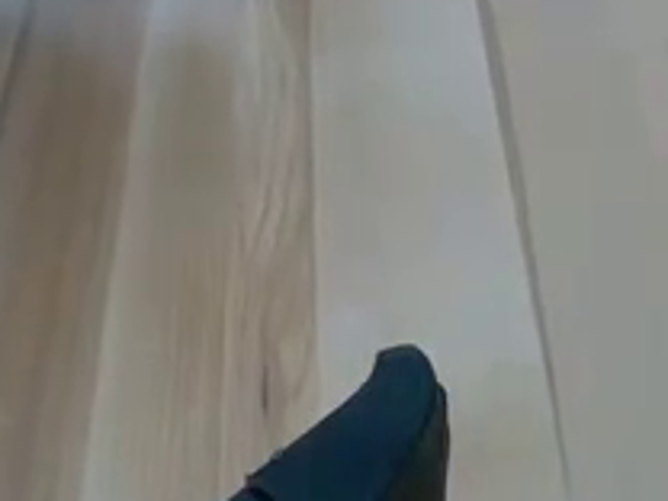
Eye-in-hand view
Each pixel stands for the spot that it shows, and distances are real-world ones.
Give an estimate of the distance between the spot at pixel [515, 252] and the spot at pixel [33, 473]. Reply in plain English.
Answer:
It comes to 10.2 centimetres.
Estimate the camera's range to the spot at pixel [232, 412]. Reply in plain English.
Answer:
That's 20.5 centimetres.
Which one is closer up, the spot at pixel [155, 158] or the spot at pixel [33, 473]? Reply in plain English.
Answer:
The spot at pixel [33, 473] is the nearer one.
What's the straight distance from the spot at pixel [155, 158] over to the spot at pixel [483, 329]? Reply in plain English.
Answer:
Estimated: 9.4 centimetres.
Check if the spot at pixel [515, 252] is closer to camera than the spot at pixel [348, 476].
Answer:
no
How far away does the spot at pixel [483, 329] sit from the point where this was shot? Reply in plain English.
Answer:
The camera is 20.5 centimetres from the spot at pixel [483, 329].
